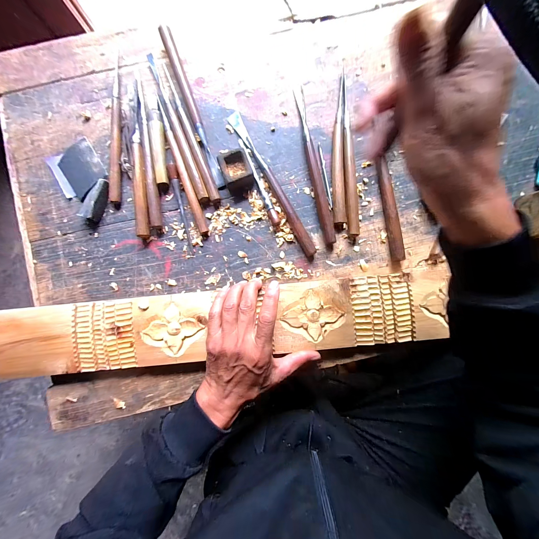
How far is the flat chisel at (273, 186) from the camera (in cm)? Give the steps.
Edge pixels: (231, 114), (313, 257)
Real size ≈ 26.1 cm
Size in the image = √((313 − 231)² + (257 − 114)²) = 165 px
Focal length ≈ 230 px
Depth = focal length × real size ÷ size in the image = 230 × 26.1 ÷ 165 = 36.4 cm
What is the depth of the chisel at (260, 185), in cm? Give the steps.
Edge pixels: (241, 139), (277, 229)
Real size ≈ 15.4 cm
Size in the image = √((277 − 241)² + (229 − 139)²) = 97 px
Depth = focal length × real size ÷ size in the image = 230 × 15.4 ÷ 97 = 36.5 cm
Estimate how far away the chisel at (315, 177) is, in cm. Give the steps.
Edge pixels: (296, 87), (332, 249)
Real size ≈ 26.3 cm
Size in the image = √((332 − 296)² + (249 − 87)²) = 166 px
Depth = focal length × real size ÷ size in the image = 230 × 26.3 ÷ 166 = 36.4 cm
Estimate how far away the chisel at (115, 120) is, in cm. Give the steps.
Edge pixels: (117, 52), (114, 208)
Real size ≈ 25.1 cm
Size in the image = √((117 − 114)² + (208 − 52)²) = 156 px
Depth = focal length × real size ÷ size in the image = 230 × 25.1 ÷ 156 = 37.0 cm
